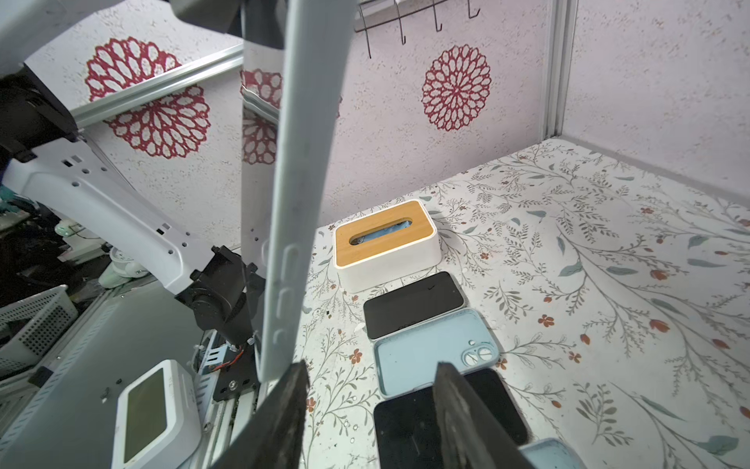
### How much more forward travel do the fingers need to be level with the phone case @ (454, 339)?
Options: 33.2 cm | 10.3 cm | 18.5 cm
18.5 cm

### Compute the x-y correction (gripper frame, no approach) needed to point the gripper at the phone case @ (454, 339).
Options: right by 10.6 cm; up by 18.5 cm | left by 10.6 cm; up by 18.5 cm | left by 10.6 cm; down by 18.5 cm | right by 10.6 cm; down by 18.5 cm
right by 10.6 cm; down by 18.5 cm

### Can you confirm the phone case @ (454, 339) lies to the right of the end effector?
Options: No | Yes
Yes

